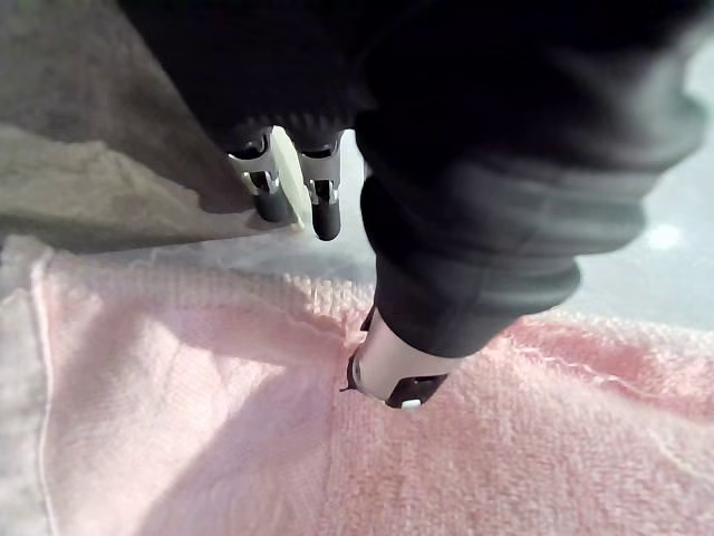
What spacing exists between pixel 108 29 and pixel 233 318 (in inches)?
4.54

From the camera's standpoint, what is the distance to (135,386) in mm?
133

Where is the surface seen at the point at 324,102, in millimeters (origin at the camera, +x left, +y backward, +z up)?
(8, -68, 36)

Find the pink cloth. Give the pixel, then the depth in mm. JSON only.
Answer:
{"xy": [169, 426], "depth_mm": 130}

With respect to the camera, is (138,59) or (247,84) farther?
(138,59)

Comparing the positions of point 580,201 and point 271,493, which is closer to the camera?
point 580,201

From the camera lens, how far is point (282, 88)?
68mm

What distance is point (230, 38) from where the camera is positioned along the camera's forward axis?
6.0 cm

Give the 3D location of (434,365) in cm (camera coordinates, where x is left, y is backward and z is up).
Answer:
(-1.8, -8.8, -2.2)

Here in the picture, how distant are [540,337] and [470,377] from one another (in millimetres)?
33

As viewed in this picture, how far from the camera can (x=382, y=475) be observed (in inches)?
4.86

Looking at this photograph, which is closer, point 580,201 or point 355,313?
point 580,201

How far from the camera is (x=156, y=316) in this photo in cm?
14.5

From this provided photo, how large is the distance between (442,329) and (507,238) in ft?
0.084

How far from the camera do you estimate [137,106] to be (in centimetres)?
12.8

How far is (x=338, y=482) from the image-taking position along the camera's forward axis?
124 mm

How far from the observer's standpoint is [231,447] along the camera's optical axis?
0.422ft

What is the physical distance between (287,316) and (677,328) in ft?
0.520
